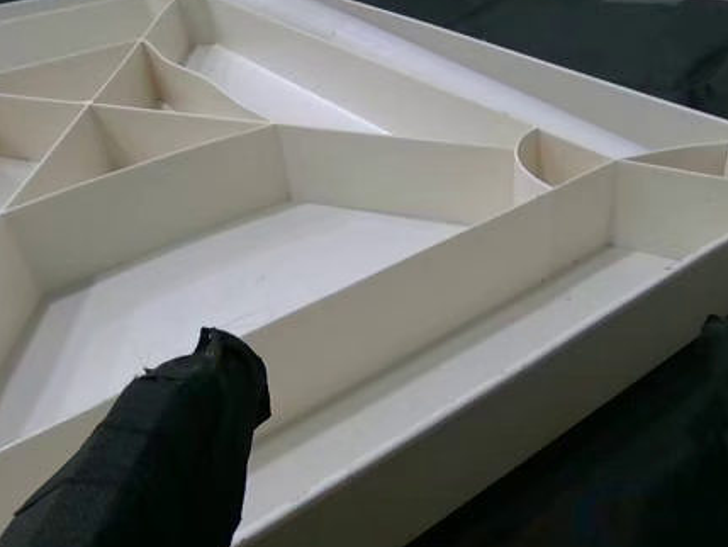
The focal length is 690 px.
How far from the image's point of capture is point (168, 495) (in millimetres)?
73

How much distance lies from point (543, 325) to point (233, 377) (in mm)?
136

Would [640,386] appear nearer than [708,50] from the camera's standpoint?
Yes

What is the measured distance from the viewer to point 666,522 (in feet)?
0.492

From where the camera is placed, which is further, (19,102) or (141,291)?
(19,102)

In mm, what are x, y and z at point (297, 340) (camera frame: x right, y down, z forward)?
(-16, 17, 176)

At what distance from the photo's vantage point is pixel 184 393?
81 millimetres

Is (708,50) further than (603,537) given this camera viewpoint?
Yes

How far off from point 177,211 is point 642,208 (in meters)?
0.168

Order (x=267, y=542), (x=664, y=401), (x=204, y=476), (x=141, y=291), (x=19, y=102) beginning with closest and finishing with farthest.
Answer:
1. (x=204, y=476)
2. (x=267, y=542)
3. (x=664, y=401)
4. (x=141, y=291)
5. (x=19, y=102)

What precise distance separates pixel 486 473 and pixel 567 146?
0.132 meters

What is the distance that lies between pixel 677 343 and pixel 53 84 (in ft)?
1.057

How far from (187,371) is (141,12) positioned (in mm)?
447

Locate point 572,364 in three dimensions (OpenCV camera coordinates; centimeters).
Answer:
(5.0, 2.2, 16.0)

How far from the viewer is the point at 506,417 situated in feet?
0.501

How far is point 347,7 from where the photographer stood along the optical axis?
1.299ft

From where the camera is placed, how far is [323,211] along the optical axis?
28.0 centimetres

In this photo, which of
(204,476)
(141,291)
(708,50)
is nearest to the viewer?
(204,476)

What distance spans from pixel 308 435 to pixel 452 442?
0.161 ft

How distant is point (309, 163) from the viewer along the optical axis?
280 mm

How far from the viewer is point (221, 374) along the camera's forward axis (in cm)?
9.0

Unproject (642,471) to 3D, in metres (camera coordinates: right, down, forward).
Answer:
(0.069, 0.049, 0.164)

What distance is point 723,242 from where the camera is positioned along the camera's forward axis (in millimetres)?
181
